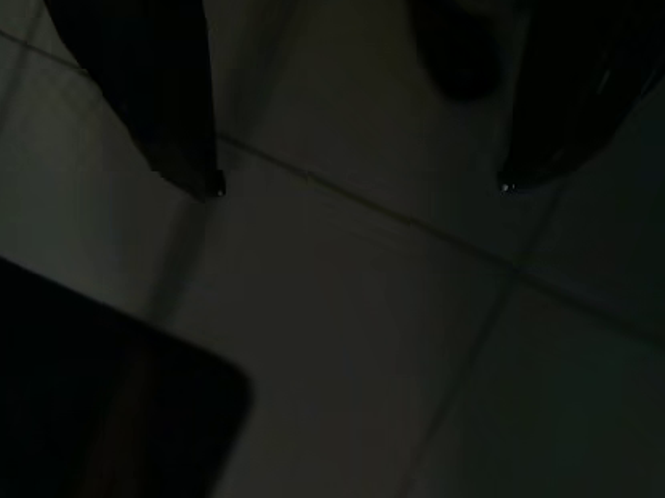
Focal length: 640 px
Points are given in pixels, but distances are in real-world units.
d(pixel (441, 447), pixel (276, 175)): 36.8cm.
pixel (282, 184) distance from lens: 69.2cm.
pixel (286, 239) depth estimate: 70.4cm.
pixel (441, 447) depth from viewpoint: 74.5cm.
depth reading for pixel (276, 175): 69.1cm.
